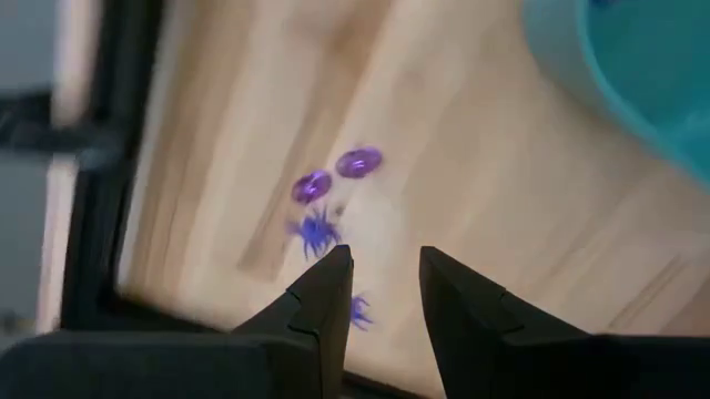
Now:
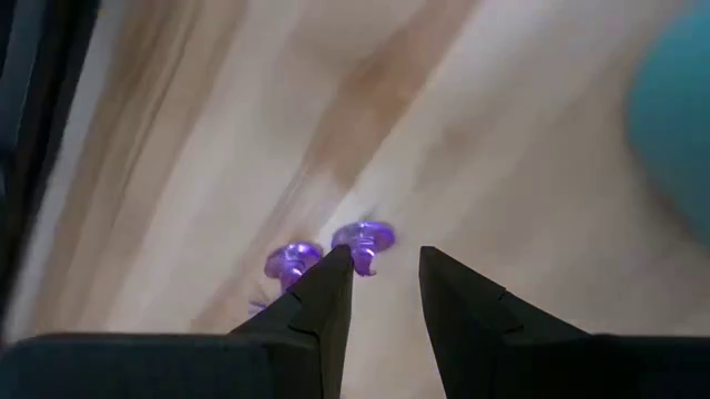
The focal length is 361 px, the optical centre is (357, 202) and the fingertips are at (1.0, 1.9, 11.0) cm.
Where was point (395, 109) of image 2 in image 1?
[362, 60]
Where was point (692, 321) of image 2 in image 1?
[623, 211]
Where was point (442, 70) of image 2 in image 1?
[391, 28]
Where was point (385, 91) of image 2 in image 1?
[353, 47]
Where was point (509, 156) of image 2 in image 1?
[452, 88]
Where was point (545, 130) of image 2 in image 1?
[473, 64]
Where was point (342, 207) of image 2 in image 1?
[339, 141]
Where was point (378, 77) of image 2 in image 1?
[348, 39]
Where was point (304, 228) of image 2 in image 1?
[314, 161]
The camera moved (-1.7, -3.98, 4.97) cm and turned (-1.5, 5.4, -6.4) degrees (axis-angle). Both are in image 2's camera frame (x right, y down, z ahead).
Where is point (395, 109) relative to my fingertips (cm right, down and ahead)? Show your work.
Same point in image 1: (362, 60)
Lens distortion: small
Corrected for the turn = (362, 60) rotated by (1.5, -5.4, 6.4) degrees = (344, 48)
Parallax in y = 48 − 109 = -61 px
Pixels from centre = 48 − 202 = -154 px
Depth = (focal length × move down − pixels from centre × move ahead) / parallax = (361 × (-3.98) − (-154) × 4.97) / (-61) = (-1436.78 − (-765.38)) / (-61) = -671.4 / (-61) = 11.0 cm
Right of the camera = (x − centre x) × depth / focal length = (395 − 357) × 11.0 / 361 = 1.2 cm
Down from the camera = (y − centre y) × depth / focal length = (109 − 202) × 11.0 / 361 = -2.8 cm
From the fingertips = (right, down, depth) − fingertips = (1.2, -2.8, 11.0) − (1.0, 1.9, 11.0) = (0.2, -4.7, 0.0) cm
If I closed now, would that point be between the fingertips? no
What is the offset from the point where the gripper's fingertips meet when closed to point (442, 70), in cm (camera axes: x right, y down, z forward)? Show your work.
Same point in image 1: (391, 28)
Lens distortion: small
Corrected for the turn = (391, 28) rotated by (1.5, -5.4, 6.4) degrees = (377, 21)
Parallax in x = 377 − 442 = -65 px
Pixels from centre = 377 − 357 = 20 px
Depth = (focal length × move right − pixels from centre × move ahead) / parallax = (361 × (-1.7) − 20 × 4.97) / (-65) = (-613.7 − 99.4) / (-65) = -713.1 / (-65) = 11.0 cm
Right of the camera = (x − centre x) × depth / focal length = (442 − 357) × 11.0 / 361 = 2.6 cm
Down from the camera = (y − centre y) × depth / focal length = (70 − 202) × 11.0 / 361 = -4.0 cm
From the fingertips = (right, down, depth) − fingertips = (2.6, -4.0, 11.0) − (1.0, 1.9, 11.0) = (1.6, -5.9, 0.0) cm
If I closed now, would that point be between the fingertips? no
